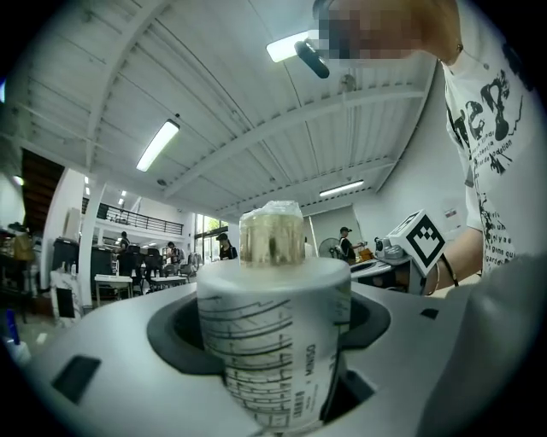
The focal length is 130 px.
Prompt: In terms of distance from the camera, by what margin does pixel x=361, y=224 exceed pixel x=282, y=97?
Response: 3.09 m

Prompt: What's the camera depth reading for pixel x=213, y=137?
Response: 1.86 m

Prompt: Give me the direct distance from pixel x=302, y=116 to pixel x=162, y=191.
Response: 3.84 m

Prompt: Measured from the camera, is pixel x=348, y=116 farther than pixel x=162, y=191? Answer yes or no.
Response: no

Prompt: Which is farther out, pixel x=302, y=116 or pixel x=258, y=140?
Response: pixel x=258, y=140

